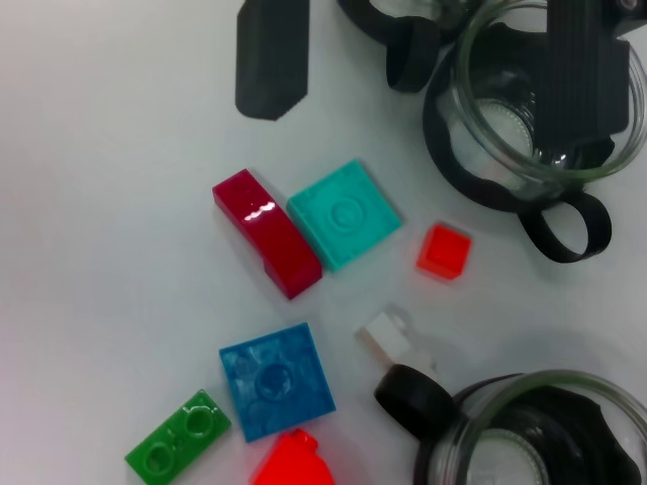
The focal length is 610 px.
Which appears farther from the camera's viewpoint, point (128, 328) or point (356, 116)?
point (356, 116)

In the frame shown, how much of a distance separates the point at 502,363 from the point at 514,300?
0.025 meters

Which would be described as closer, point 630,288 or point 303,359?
point 303,359

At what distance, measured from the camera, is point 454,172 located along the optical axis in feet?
0.764

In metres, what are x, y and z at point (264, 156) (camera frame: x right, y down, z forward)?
(-0.025, -0.035, 0.237)

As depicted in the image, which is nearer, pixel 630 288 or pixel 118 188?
pixel 118 188

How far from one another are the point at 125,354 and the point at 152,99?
0.316 feet

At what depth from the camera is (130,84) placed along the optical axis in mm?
235

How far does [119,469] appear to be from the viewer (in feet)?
0.646

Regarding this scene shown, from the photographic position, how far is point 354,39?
0.260 meters

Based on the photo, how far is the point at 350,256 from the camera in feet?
0.733

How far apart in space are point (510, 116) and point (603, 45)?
104mm

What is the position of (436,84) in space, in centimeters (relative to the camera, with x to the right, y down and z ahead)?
(4.0, -6.0, 22.9)

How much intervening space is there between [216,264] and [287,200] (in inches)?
1.44

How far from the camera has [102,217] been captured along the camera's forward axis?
0.218 metres

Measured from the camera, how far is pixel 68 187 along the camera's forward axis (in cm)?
21.9

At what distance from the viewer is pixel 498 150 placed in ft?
0.676

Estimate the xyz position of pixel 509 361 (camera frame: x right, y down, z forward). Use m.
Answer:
(0.068, 0.044, 0.233)

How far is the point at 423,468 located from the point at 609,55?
5.30 inches

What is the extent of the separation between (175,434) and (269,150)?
0.109 m

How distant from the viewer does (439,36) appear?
0.751 ft
